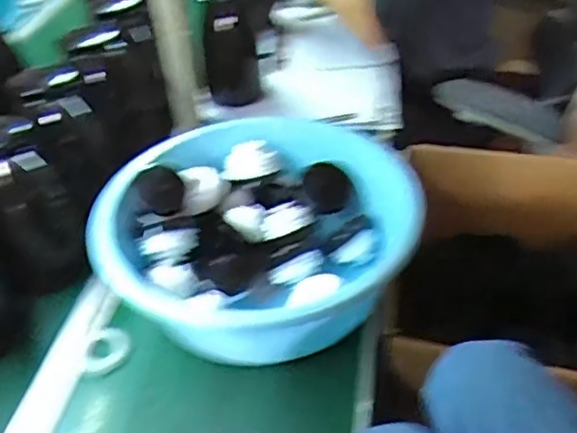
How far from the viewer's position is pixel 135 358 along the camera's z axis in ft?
2.37

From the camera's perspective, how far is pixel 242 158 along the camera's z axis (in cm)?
84.5

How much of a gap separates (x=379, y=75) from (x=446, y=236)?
0.39 m

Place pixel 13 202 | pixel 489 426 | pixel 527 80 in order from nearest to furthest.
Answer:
pixel 489 426, pixel 13 202, pixel 527 80

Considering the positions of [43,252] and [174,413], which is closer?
[174,413]

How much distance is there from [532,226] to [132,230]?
647 millimetres

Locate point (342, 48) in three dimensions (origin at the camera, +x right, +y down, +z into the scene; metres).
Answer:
(0.109, -0.339, 1.242)

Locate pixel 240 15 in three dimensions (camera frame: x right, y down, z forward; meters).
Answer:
(-0.089, -0.374, 1.147)

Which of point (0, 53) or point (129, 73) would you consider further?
point (0, 53)

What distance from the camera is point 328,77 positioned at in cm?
131.0

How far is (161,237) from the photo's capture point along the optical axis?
749mm

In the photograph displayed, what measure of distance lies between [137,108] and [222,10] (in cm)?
27.9

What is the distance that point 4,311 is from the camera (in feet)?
2.46

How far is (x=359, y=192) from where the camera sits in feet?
2.81

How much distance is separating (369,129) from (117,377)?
60.3cm

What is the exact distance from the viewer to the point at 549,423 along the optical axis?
0.49 meters

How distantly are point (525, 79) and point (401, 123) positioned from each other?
0.73 metres

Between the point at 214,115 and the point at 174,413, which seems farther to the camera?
the point at 214,115

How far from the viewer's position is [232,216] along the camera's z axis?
813 millimetres

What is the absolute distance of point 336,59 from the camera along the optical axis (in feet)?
4.11

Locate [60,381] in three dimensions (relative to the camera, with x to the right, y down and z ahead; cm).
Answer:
(-26.6, 19.2, 72.4)

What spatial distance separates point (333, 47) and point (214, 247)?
2.074ft

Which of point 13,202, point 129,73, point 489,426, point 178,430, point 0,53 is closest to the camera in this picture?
point 489,426
